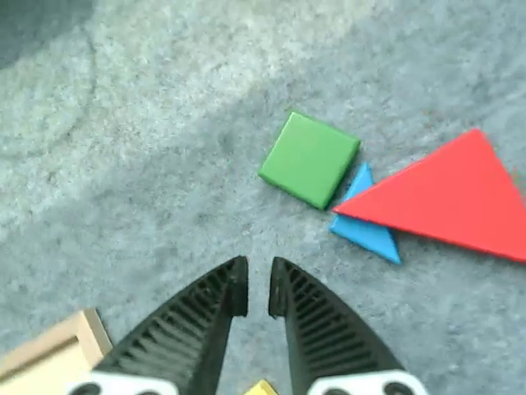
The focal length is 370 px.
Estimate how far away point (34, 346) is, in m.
0.21
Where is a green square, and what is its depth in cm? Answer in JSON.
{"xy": [310, 159], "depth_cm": 17.0}
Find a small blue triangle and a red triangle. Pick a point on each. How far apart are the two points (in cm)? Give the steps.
Small blue triangle: pixel (366, 224), depth ≈ 16.1 cm
Red triangle: pixel (444, 202), depth ≈ 15.1 cm
Gap in the image plane ≈ 3.0 cm
Depth gap = 16.1 - 15.1 = 1.0 cm
Straight-line distance = sqrt(gap in the image plane^2 + depth gap^2) = sqrt(3.0^2 + 1.0^2) = 3.2 cm
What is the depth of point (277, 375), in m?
0.18
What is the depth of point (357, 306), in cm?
16.8
